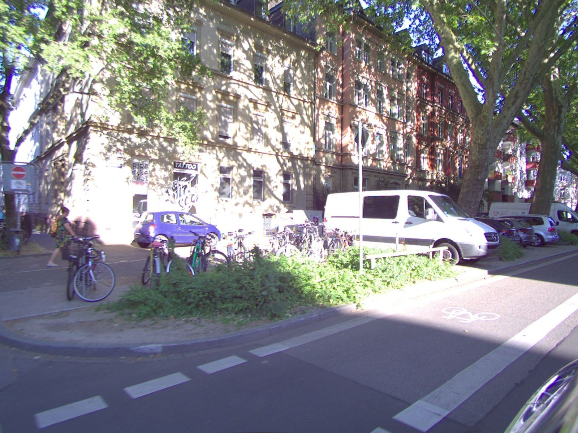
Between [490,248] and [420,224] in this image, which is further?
[420,224]

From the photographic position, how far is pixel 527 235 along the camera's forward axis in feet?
58.5

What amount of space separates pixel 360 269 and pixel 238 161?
13.0 m

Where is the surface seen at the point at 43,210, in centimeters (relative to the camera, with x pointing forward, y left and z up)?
(2336, 1681, 39)

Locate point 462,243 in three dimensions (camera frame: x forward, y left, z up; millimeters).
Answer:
(10608, -4896, -718)

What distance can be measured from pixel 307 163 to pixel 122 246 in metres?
13.8

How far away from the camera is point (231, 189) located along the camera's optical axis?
20254 mm

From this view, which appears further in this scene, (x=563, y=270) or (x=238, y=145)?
(x=238, y=145)

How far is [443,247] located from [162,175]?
42.4 ft

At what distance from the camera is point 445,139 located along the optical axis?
126ft

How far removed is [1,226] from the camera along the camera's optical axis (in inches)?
528

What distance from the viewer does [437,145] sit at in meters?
37.1

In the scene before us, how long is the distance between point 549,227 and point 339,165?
41.4ft

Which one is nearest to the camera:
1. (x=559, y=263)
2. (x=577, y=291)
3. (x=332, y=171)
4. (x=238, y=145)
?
(x=577, y=291)

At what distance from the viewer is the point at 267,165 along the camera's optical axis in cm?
2180

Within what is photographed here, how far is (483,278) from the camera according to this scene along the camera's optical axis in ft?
30.2

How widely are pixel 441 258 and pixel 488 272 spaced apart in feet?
6.31

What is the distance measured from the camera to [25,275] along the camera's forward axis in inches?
314

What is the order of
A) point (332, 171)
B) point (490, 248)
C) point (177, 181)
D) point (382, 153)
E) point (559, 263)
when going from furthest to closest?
point (382, 153) → point (332, 171) → point (177, 181) → point (559, 263) → point (490, 248)

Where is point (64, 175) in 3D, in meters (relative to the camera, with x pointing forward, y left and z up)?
(18.27, 12.02, 2.10)

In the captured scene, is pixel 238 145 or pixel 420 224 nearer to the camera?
pixel 420 224

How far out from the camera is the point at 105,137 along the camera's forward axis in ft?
50.1

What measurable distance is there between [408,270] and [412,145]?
94.4 ft
